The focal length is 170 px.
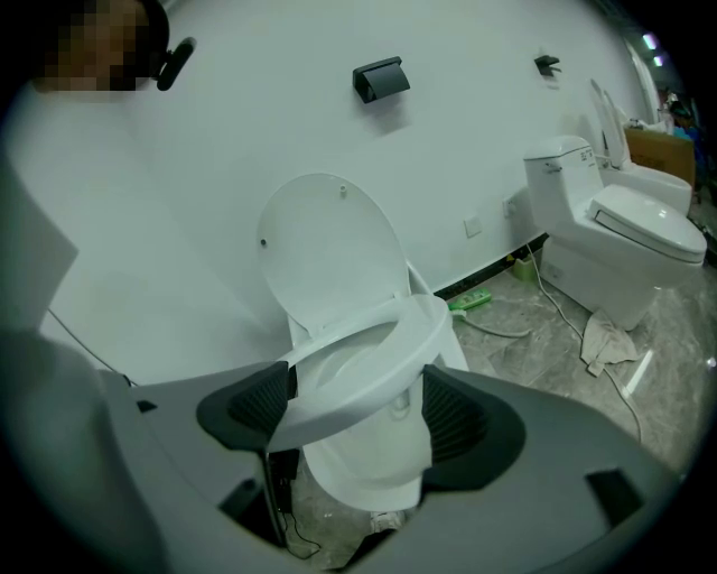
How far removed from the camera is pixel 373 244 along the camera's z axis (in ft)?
1.316

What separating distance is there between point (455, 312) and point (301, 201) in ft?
2.666

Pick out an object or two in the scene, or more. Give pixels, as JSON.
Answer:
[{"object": "tilted seat", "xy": [371, 366]}, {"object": "black holder", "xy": [381, 77]}]

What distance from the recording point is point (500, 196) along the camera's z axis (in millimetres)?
627

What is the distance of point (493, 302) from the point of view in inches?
28.58

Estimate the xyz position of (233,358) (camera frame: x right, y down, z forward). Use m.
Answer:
(-0.615, 0.373, 0.682)

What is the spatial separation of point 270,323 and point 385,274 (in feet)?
2.799

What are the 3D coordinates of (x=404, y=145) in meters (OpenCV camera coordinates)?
(0.182, -0.534, 0.537)

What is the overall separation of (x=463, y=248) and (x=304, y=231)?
0.752 metres

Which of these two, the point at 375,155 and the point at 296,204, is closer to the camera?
the point at 296,204

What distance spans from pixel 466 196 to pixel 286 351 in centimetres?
135.3

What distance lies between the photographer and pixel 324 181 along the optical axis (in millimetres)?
359

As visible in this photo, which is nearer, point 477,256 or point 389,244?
point 389,244

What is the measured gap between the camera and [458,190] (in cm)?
62.2

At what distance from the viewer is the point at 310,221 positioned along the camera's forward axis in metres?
0.397

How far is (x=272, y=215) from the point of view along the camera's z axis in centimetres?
39.1

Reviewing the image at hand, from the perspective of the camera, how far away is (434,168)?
1.909 ft

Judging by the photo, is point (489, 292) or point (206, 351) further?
point (489, 292)
